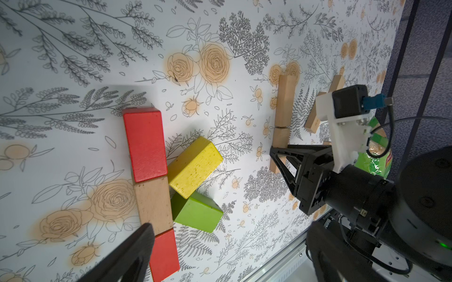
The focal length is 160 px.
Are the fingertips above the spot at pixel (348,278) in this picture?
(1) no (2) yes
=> 2
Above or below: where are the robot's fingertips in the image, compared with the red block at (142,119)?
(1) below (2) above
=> 1
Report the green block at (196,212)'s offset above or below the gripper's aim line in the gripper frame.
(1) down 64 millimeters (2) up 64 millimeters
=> 1
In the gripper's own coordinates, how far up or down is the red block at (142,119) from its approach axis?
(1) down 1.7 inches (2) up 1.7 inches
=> 2
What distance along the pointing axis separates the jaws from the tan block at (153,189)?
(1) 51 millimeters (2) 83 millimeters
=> 1
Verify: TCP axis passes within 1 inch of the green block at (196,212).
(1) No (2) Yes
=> 1
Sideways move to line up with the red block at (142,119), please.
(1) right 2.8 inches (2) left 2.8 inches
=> 2
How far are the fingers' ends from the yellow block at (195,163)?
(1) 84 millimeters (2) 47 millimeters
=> 1
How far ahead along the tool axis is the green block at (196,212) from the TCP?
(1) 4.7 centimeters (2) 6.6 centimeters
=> 2
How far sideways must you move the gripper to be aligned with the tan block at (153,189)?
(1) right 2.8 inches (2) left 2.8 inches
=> 2
